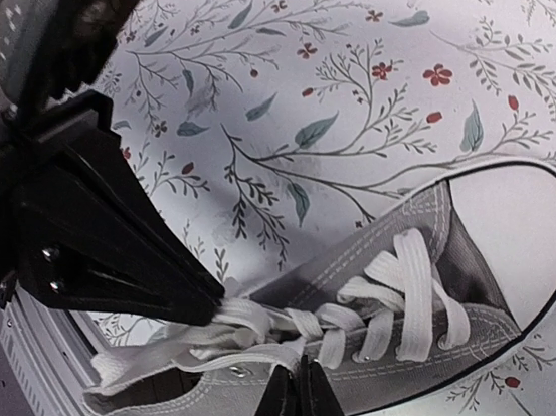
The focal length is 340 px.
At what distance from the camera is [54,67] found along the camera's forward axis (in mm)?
72

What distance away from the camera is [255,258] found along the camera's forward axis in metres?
0.20

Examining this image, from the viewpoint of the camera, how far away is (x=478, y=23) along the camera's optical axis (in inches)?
6.80

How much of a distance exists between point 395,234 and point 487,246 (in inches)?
1.44

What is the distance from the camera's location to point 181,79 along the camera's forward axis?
0.891ft

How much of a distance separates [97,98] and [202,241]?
0.11m

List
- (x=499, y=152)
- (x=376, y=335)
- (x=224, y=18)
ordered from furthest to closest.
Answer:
(x=224, y=18)
(x=499, y=152)
(x=376, y=335)

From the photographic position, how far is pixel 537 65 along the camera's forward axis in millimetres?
151

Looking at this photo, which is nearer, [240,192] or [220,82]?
[240,192]

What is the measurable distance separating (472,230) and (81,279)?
0.505 feet

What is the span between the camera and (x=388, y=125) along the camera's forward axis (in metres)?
0.18

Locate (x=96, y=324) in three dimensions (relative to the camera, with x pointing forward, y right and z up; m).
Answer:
(0.250, -0.153, -0.098)

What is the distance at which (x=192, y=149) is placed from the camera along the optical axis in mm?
244

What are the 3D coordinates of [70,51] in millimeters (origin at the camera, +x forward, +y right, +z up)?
(74, -56, 41)

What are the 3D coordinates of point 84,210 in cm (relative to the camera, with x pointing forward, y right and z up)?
(9.9, -6.2, -0.1)

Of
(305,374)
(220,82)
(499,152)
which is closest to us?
(305,374)

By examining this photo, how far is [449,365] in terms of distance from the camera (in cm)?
11.4

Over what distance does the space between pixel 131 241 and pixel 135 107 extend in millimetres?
229

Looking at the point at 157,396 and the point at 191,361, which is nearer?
the point at 191,361

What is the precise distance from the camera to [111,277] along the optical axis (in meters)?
0.12

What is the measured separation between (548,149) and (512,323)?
0.331ft

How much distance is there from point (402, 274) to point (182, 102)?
0.22 meters

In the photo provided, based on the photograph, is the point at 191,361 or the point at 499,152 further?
the point at 499,152
